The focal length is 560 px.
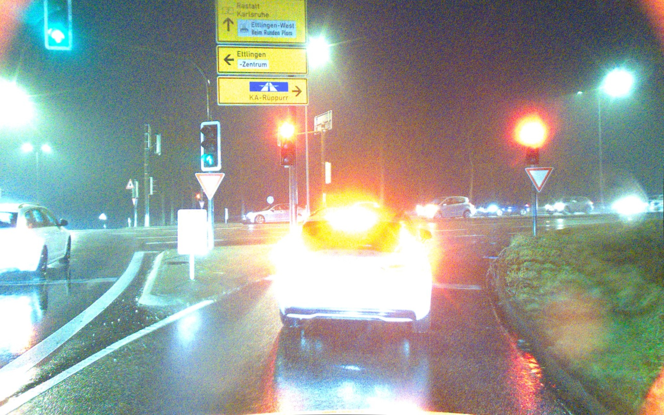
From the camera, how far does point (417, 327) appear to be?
20.3 ft

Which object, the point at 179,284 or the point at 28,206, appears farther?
the point at 28,206

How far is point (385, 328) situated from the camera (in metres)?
5.96

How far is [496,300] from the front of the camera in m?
8.82

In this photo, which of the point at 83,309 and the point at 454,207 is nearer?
the point at 83,309

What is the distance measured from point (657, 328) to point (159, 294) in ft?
22.4

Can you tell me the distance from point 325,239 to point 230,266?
6.17 m

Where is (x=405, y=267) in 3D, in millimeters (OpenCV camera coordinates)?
(730, 642, 5971)

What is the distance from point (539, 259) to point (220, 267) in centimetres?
709

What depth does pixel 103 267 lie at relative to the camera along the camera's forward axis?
1315 cm

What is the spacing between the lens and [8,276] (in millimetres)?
9786

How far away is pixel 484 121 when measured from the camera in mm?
69439

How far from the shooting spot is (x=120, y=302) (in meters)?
8.59

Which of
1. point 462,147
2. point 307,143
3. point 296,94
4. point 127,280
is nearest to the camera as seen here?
point 127,280

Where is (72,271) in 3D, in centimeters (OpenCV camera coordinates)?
(-602, 146, 1269)

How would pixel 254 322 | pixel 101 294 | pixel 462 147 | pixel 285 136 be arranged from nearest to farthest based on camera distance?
pixel 254 322, pixel 101 294, pixel 285 136, pixel 462 147

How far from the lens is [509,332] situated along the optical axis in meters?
6.73

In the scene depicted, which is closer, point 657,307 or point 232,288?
point 657,307

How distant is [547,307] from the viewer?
7408 millimetres

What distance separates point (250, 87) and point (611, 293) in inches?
410

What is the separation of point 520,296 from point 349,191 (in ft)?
180

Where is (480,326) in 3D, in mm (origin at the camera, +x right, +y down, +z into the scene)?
(1802, 1471, 7051)

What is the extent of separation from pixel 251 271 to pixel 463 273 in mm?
4479
